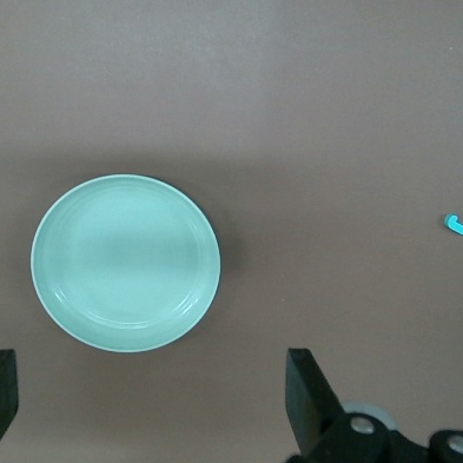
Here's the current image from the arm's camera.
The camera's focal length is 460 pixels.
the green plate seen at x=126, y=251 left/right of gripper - Left
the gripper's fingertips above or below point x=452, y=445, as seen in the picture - Above
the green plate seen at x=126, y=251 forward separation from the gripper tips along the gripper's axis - 33 cm
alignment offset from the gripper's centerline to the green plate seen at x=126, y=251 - Left: 5 cm and down: 4 cm
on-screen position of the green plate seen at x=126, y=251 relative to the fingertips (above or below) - Above
